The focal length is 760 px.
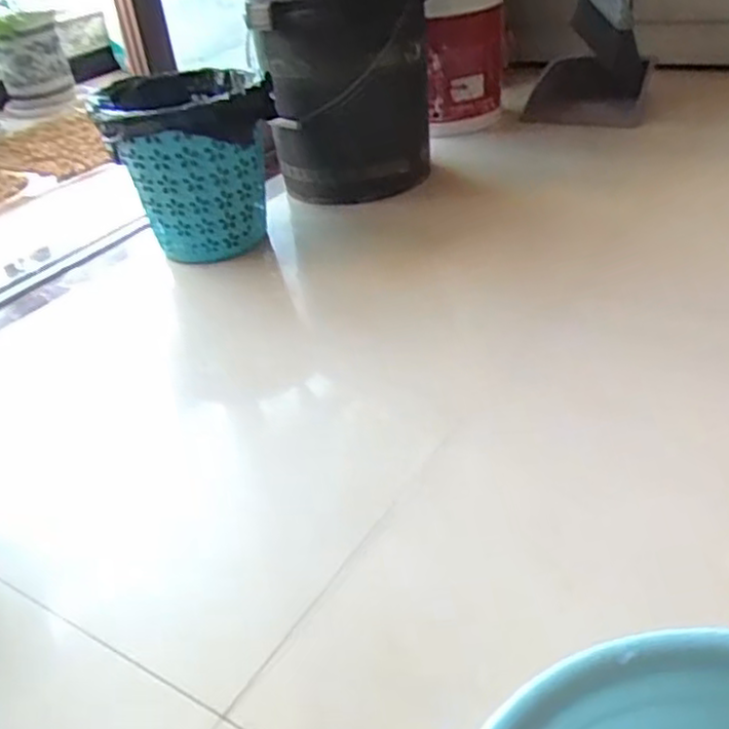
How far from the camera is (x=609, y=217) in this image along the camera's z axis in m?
1.536

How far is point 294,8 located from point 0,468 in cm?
88.8

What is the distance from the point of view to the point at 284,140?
140.7cm

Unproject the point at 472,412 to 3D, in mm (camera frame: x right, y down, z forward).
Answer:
(223, 98, 1568)

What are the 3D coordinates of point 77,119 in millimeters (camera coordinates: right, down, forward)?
(-821, -700, 2182)

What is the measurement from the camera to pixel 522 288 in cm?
152.4

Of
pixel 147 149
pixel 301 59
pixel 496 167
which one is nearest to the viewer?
pixel 147 149

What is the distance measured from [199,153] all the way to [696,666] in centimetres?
99.8

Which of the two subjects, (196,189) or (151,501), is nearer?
(196,189)

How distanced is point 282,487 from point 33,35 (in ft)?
5.874

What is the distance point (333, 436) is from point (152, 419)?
1.162 feet

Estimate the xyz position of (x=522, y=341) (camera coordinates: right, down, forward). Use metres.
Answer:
(0.318, -0.047, 1.540)

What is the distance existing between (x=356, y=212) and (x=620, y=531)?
752 mm

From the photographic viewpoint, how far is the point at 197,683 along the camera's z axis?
4.409 ft

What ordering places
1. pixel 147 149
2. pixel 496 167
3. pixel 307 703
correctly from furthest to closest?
pixel 496 167
pixel 147 149
pixel 307 703

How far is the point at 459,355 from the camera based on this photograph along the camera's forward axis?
152.9cm

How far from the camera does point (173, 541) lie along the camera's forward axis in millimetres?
1378

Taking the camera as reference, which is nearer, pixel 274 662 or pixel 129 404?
pixel 274 662

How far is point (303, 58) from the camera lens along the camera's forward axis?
51.99 inches

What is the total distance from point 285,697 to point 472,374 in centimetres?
98.5

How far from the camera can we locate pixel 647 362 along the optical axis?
1521 millimetres

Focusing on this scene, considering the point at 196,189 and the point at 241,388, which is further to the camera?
the point at 241,388

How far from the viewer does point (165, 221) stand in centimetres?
126.6
